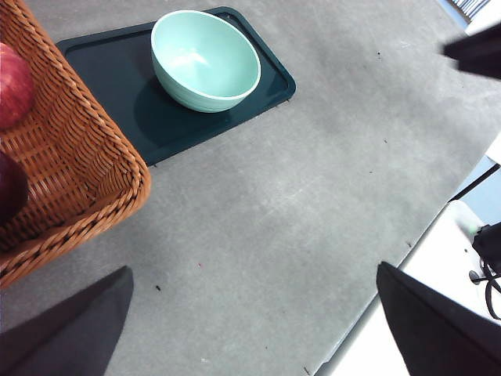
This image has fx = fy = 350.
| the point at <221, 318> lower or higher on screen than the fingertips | lower |
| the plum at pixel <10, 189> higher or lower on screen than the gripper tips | higher |
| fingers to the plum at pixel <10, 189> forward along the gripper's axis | 13 cm |
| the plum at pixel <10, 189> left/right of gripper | left |
